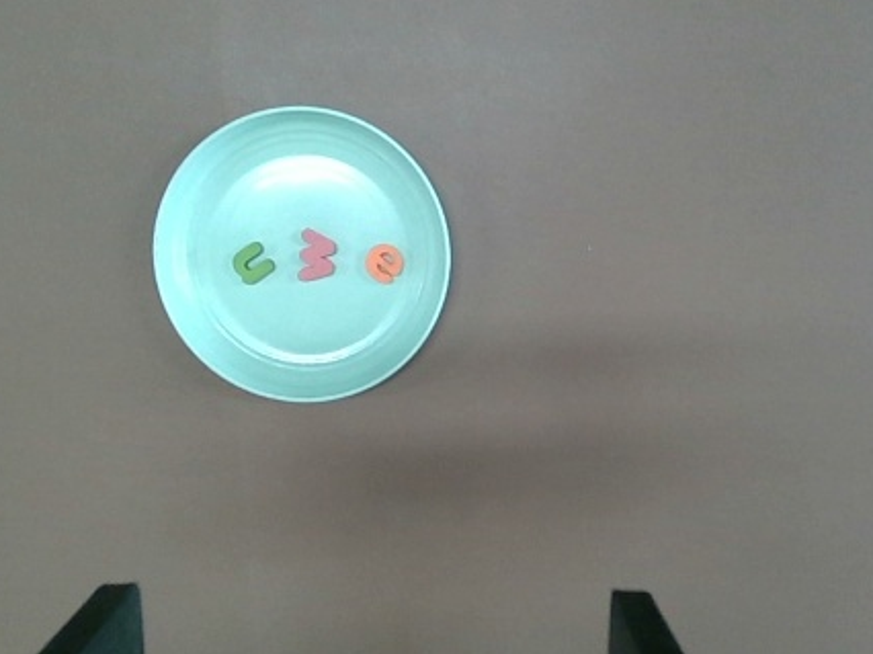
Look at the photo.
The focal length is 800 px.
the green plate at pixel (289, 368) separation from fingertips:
40.2 cm
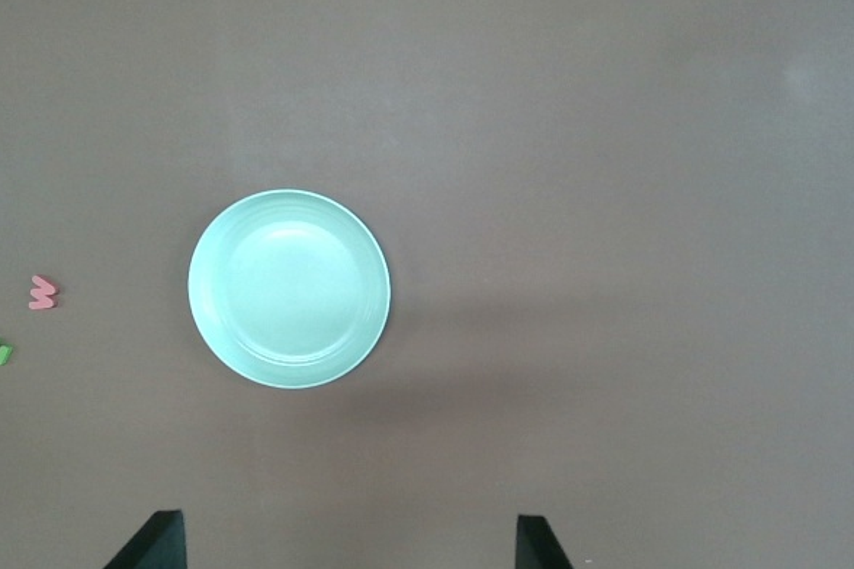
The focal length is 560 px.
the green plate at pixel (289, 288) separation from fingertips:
43.0 cm
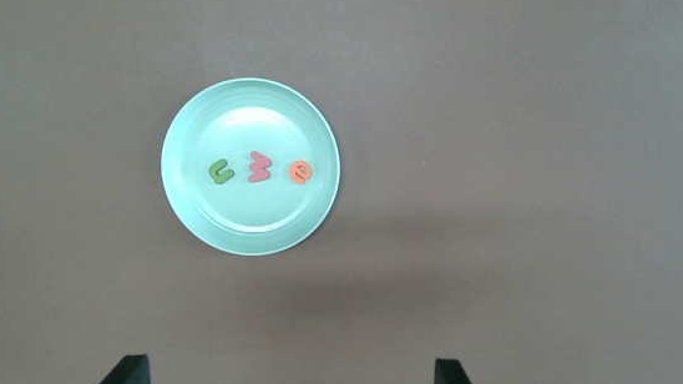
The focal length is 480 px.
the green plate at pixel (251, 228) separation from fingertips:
40.6 cm
